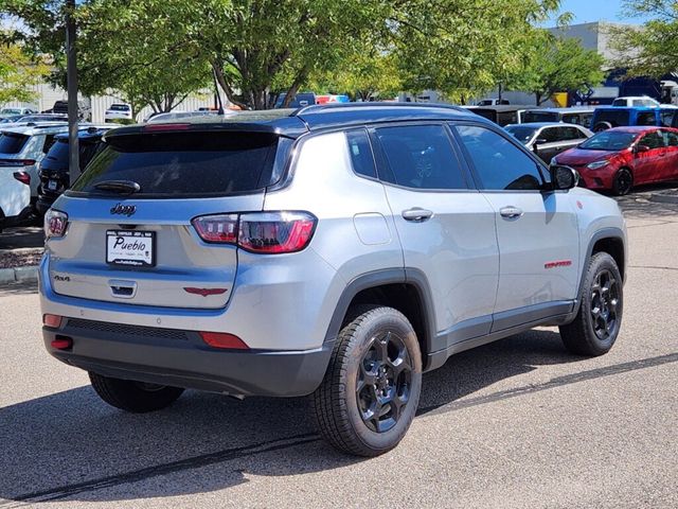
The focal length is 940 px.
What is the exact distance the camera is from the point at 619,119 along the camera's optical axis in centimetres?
2798

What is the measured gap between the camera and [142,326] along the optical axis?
15.1 ft

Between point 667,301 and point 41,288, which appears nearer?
point 41,288

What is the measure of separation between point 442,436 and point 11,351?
12.7ft

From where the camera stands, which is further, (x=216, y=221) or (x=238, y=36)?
(x=238, y=36)

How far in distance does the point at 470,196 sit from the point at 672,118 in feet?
80.7

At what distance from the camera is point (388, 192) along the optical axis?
197 inches

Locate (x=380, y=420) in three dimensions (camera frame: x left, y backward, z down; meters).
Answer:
(-0.22, -4.93, 0.87)

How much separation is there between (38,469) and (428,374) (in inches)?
109

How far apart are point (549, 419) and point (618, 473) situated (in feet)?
2.84

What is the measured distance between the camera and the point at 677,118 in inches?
1102

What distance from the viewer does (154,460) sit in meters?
4.90

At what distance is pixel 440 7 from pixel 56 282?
374 inches

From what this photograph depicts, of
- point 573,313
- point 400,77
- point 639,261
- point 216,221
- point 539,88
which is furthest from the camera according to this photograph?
point 539,88

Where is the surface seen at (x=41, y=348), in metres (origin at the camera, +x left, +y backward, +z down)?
(2.37, -7.50, 0.75)

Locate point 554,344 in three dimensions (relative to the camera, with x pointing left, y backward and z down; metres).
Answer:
(-1.69, -7.39, 0.70)

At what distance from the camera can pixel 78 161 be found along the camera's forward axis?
46.3 ft

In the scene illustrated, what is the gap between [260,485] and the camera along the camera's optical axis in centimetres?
454

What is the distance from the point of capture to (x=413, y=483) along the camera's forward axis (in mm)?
4535

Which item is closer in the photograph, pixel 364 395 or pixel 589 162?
pixel 364 395

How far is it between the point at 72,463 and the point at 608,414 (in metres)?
3.04

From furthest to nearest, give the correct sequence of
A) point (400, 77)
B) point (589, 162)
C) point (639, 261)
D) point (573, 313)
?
point (400, 77)
point (589, 162)
point (639, 261)
point (573, 313)

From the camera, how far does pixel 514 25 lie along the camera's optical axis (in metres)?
14.6
